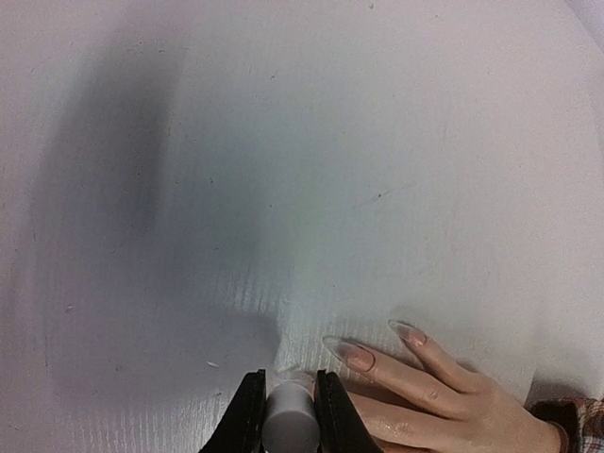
[request] Tell me how far into the scene the grey-white brush cap located at <290, 415> sits, measured from the camera. (Unit: millimetres) No need to be exact.
[reply] 67 mm
[request] Is the surface at <438, 275> at a shallower depth than the surface at <297, 176>? (yes/no)
[reply] no
[request] How far would I have to move to get from the grey-white brush cap located at <290, 415> to the surface at <363, 241> in a straight line? (Unit: millimetres) No need to be exact.
[reply] 91 mm
[request] What's the distance to the surface at <545, 39> from the camera position? (Unit: millimetres) No need to be exact.
[reply] 265 mm
[request] The surface at <282, 215> further away than the surface at <547, 326>? (yes/no)
[reply] no
[request] Checking: how far is the surface at <363, 241> from my camera right now? (Unit: millimetres) No need to be exact.
[reply] 143 mm
